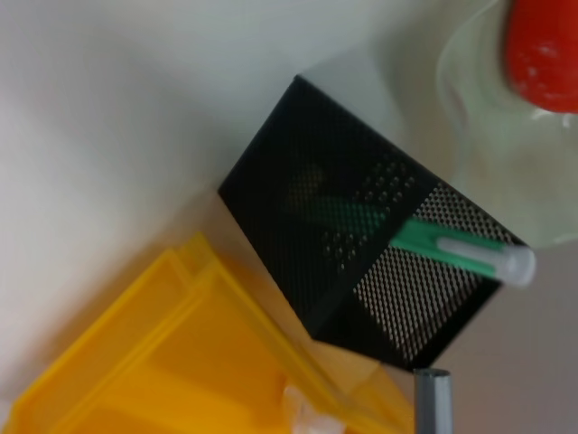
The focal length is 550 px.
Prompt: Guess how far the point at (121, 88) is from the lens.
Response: 228 millimetres.

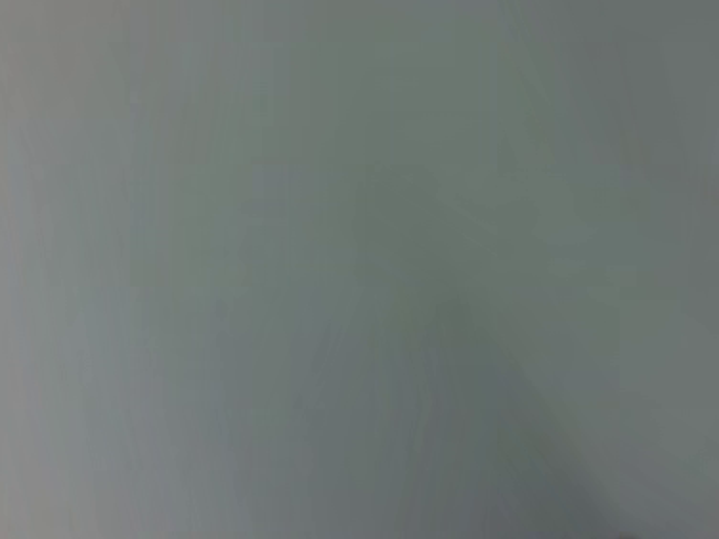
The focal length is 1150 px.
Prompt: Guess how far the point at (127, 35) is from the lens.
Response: 186 millimetres.

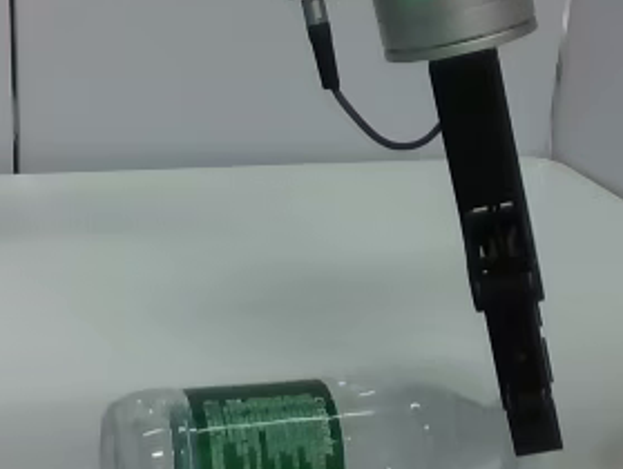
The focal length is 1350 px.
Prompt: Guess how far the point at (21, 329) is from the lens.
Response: 691 millimetres.

